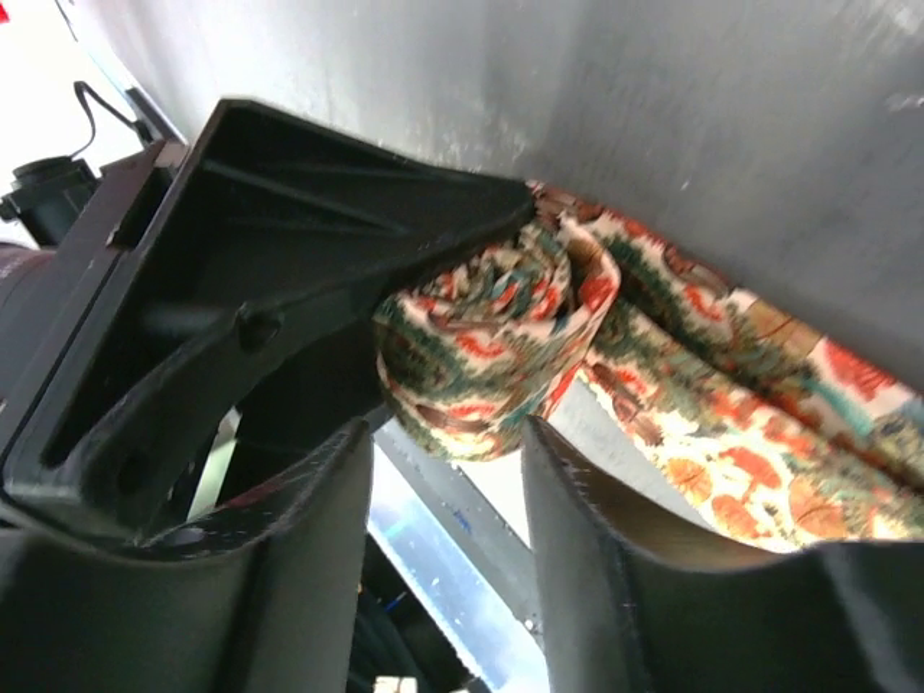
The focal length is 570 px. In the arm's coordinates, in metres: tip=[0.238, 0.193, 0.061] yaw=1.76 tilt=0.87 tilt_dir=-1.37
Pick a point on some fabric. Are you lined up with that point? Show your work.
Fabric: at (784, 436)
Where the gripper would land if lowered vertically: (447, 428)
Gap right in the image ≈ 0.060 m
Gap up in the image ≈ 0.030 m
Image right, in the arm's axes = (cos(yaw), sin(yaw)) = (cos(1.76), sin(1.76)) = (-0.188, 0.982)
Image up, in the arm's axes = (-sin(yaw), cos(yaw)) = (-0.982, -0.188)
Move = gap right × image right + gap up × image up = 0.060 × (-0.188, 0.982) + 0.030 × (-0.982, -0.188) = (-0.041, 0.053) m
Goal = tip + move = (0.238, 0.193) + (-0.041, 0.053) = (0.197, 0.246) m
Distance to move = √((-0.041)² + 0.053²) = 0.067 m
Lined up (within 0.02 m)? 0.067 ≥ 0.02, so no
